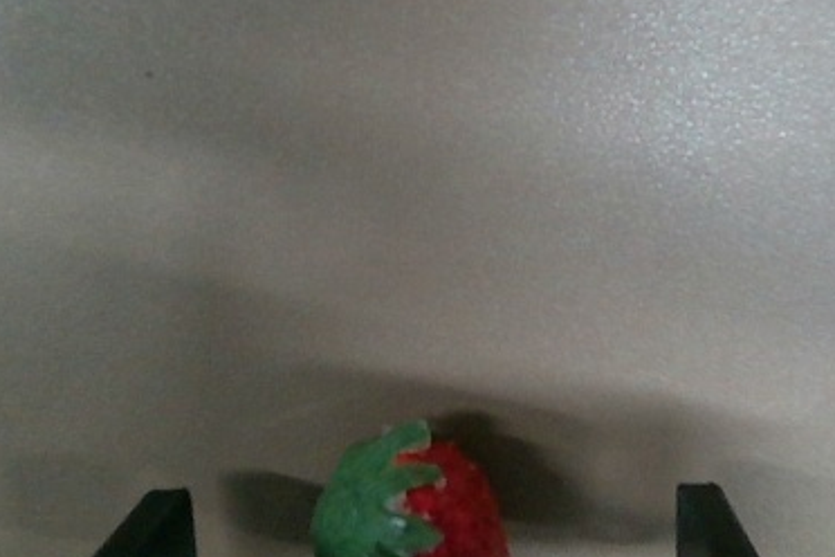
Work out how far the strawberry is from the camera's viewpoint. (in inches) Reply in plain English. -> The strawberry has a depth from the camera of 5.4 inches.
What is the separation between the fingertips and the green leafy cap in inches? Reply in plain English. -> Distance from the claw tips to the green leafy cap is estimated at 1.1 inches.
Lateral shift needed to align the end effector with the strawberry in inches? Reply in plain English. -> The left/right displacement of the strawberry relative to the tool tip is 0.1 inches to the left.
